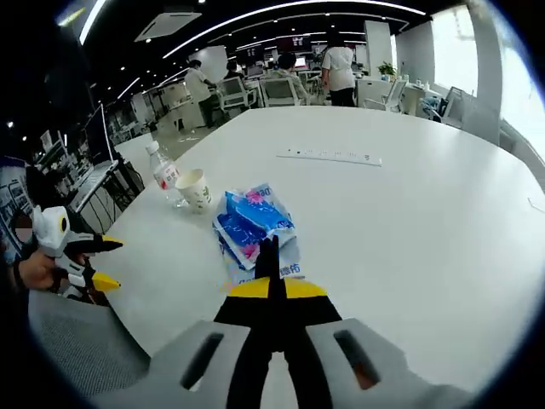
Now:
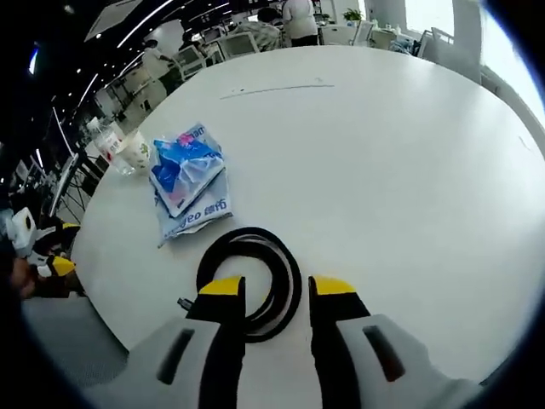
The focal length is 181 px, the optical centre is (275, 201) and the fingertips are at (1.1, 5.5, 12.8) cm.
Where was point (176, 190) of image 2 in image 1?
[248, 245]
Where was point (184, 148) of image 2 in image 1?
[254, 206]
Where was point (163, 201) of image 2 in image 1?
[231, 251]
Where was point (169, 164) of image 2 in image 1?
[240, 218]
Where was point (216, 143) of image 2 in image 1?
[285, 210]
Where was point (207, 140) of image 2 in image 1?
[274, 203]
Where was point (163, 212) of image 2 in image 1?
[232, 262]
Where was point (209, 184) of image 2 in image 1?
[281, 247]
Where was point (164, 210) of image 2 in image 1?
[234, 260]
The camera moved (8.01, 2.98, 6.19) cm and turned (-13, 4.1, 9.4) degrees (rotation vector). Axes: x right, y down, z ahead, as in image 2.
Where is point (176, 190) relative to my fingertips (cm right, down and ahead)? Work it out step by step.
In image 1: (248, 245)
Lens distortion: too large to triangulate
Depth by eye: about 19.1 cm
Right of the camera: about -11.7 cm
Down from the camera: about -1.3 cm
Offset = (right, down, depth) - fingertips = (-11.7, -1.3, 19.1) - (1.1, 5.5, 12.8) = (-12.8, -6.8, 6.3) cm
Between the fingers? no
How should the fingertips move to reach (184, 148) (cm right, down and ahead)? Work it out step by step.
In image 1: (254, 206)
Lens distortion: too large to triangulate
Depth by eye: about 23.8 cm
Right of the camera: about -13.7 cm
Down from the camera: about -7.9 cm
Offset = (right, down, depth) - fingertips = (-13.7, -7.9, 23.8) - (1.1, 5.5, 12.8) = (-14.8, -13.4, 11.0) cm
Between the fingers? no
